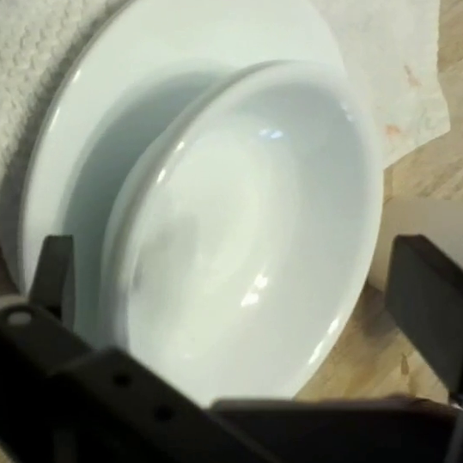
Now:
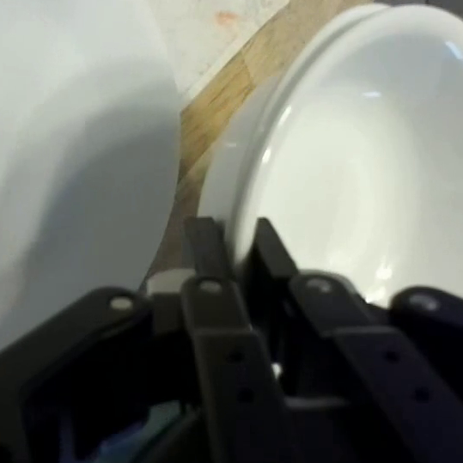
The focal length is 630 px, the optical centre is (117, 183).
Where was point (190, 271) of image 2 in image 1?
on the gripper
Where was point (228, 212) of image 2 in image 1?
moved
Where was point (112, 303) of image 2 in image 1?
on the gripper
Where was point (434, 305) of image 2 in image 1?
on the gripper
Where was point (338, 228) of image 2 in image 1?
out of view
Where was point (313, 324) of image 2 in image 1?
on the gripper
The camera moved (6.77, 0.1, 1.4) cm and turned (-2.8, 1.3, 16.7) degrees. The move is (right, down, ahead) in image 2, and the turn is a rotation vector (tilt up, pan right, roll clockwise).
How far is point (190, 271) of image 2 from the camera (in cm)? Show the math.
Match in image 1: it moves with the camera, so can't triangulate
Estimated depth ≈ 14.5 cm
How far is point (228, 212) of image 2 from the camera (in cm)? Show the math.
Match in image 1: it moved, so can't triangulate
Estimated depth ≈ 15.8 cm
